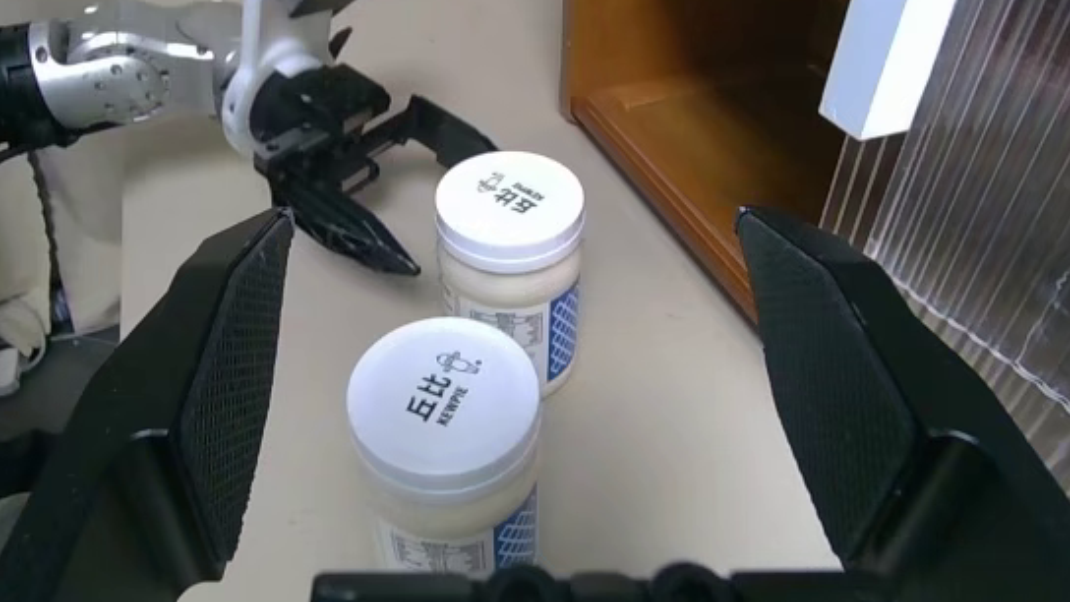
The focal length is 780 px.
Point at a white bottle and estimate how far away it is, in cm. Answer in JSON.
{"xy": [510, 211], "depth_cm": 25.5}
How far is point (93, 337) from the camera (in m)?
1.201
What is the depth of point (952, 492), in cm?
6.8
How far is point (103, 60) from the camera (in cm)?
34.9
